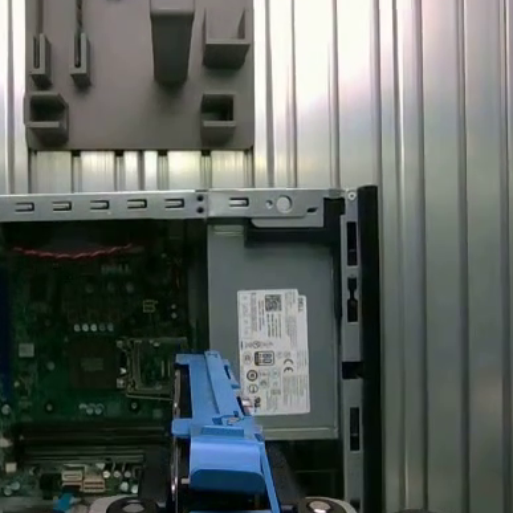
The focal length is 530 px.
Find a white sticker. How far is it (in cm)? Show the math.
Position in the image: (273, 316)
Opposite edges: (272, 291), (275, 414)
Apparent span = sqrt((275 - 272)^2 + (414 - 291)^2) = 123 px
Real span: about 7.6 cm
Depth = focal length * real span / apparent span = 530 * 7.6 / 123 = 32.7 cm
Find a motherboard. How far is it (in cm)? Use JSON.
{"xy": [52, 330], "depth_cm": 46.4}
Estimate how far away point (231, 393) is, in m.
0.194
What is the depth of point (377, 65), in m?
0.486
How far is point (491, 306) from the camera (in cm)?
48.7
